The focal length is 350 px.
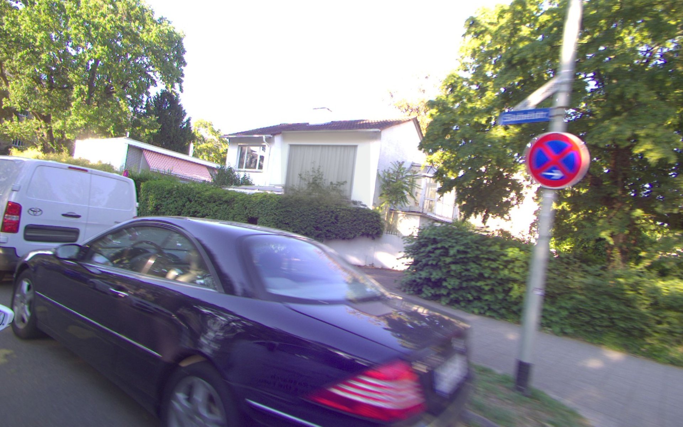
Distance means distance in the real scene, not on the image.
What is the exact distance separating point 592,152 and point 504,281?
523cm

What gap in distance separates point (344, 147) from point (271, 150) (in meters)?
4.42

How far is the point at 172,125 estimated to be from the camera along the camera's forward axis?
4348 cm

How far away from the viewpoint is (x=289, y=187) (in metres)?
18.8

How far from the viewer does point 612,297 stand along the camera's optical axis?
7107 millimetres

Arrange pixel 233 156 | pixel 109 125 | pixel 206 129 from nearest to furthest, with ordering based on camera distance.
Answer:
pixel 233 156 < pixel 109 125 < pixel 206 129

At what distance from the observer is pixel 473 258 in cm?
868

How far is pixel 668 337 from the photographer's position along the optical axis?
6407 millimetres

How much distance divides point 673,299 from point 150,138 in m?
45.4

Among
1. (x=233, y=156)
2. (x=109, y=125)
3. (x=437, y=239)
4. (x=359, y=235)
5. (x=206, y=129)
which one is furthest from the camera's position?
(x=206, y=129)

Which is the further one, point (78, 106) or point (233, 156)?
point (78, 106)

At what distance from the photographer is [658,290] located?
21.7ft

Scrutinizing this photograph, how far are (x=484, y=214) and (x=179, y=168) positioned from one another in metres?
28.7

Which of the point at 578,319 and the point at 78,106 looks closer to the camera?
the point at 578,319

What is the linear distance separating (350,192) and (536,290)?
1135 cm

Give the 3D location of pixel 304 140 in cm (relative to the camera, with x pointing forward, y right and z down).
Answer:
(2006, -221, -452)

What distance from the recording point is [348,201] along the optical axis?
15.4 metres

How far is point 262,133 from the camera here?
20.7 metres

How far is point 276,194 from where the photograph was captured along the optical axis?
583 inches

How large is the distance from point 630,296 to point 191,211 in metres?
15.5

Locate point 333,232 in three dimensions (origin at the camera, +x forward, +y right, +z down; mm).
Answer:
(14199, -382, 374)

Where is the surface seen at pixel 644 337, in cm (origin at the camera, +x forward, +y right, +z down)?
(664, 570, 208)

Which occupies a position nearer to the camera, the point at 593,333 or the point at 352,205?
the point at 593,333
